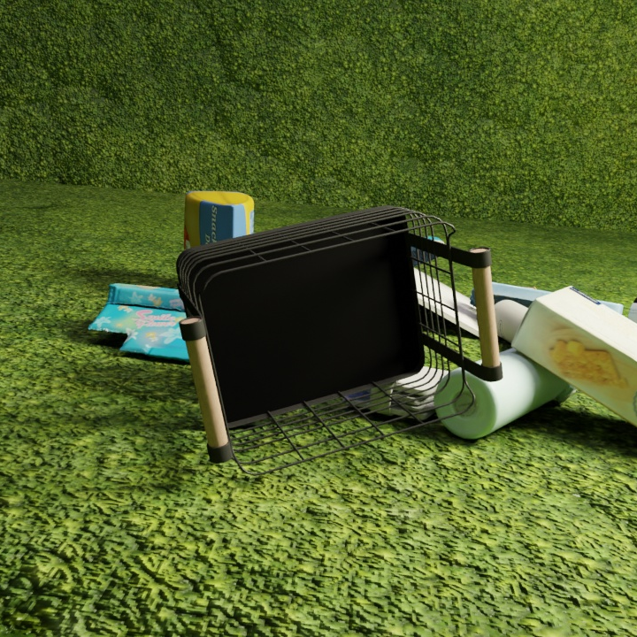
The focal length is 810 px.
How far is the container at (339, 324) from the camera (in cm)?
65.6
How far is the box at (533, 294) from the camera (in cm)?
117.6
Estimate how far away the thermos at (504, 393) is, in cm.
80.1
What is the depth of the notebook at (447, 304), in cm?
120.9
